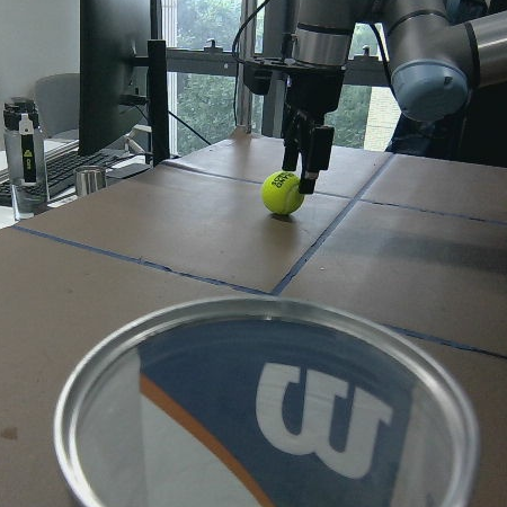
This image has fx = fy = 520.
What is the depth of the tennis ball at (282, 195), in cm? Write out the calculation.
True size ≈ 6.5 cm
Opposite edges: (276, 172), (287, 213)
Size in pixels = √((287 − 276)² + (213 − 172)²) = 42 px
Distance from the camera = focal length × true size ÷ size in pixels = 520 × 6.5 ÷ 42 = 80.5 cm
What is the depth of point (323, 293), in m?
0.587
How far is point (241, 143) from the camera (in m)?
1.291
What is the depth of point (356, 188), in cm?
96.5
